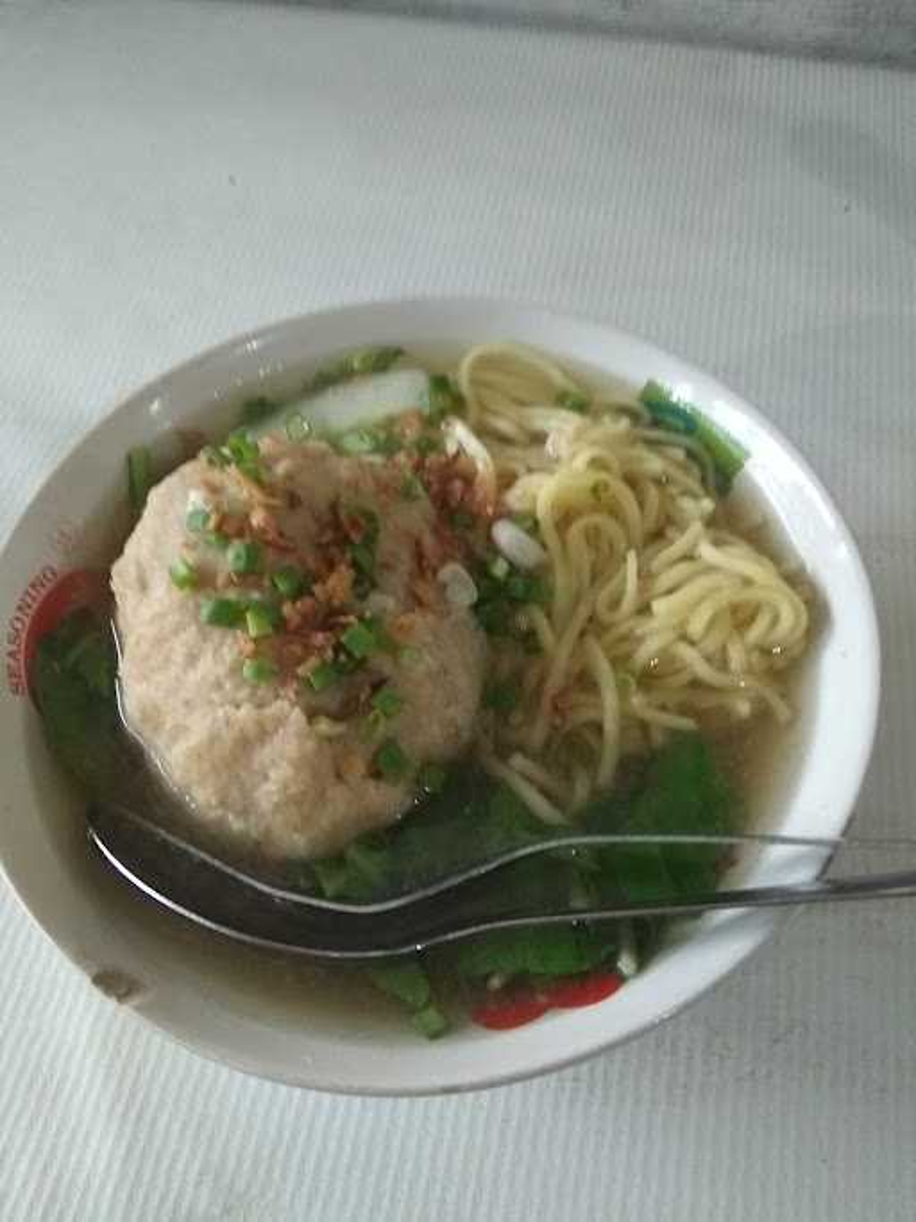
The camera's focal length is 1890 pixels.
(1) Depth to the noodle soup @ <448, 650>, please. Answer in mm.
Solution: 386 millimetres.
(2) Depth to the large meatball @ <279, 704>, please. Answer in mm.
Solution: 368 millimetres.
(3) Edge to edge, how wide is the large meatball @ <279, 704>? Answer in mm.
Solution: 82 millimetres.
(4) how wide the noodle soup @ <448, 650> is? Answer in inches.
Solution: 6.0 inches.
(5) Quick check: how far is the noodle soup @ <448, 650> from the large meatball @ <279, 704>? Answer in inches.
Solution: 1.5 inches.
